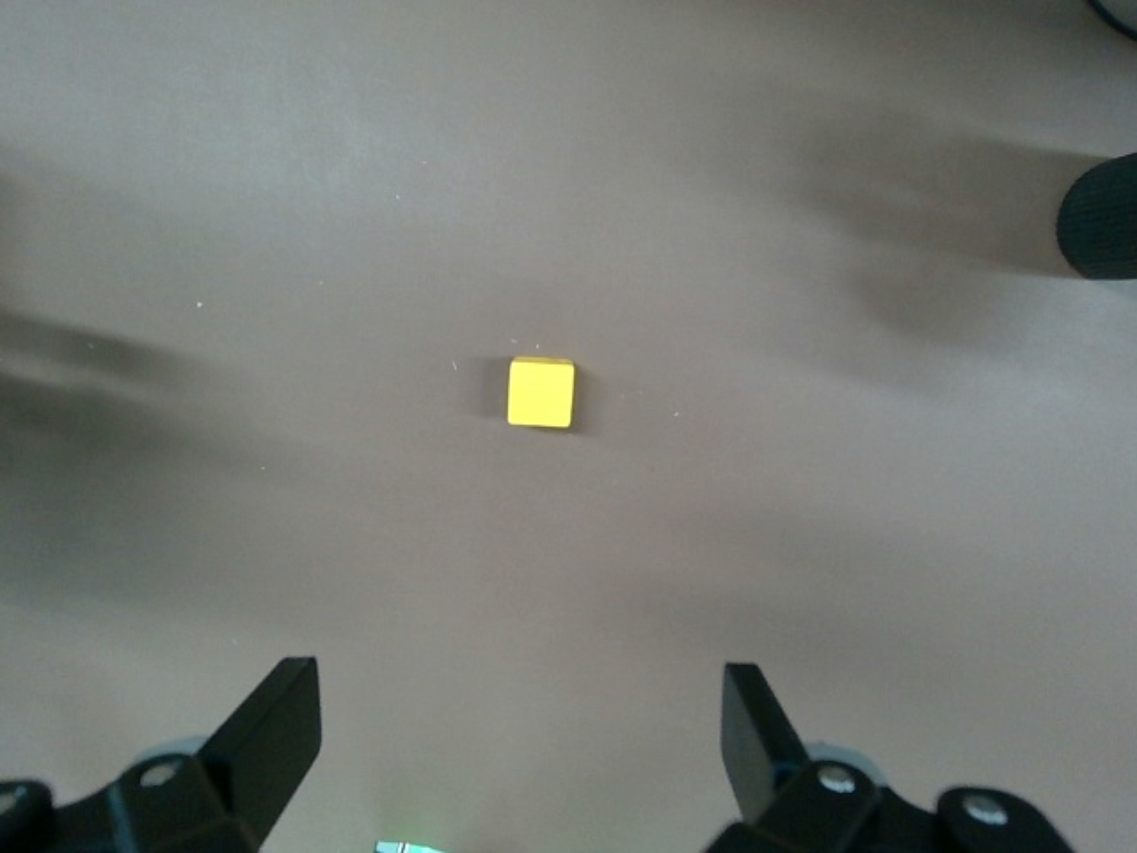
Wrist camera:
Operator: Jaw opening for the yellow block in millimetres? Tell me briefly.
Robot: Something like 51 millimetres.
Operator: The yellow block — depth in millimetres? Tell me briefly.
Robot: The yellow block sits about 536 millimetres away.
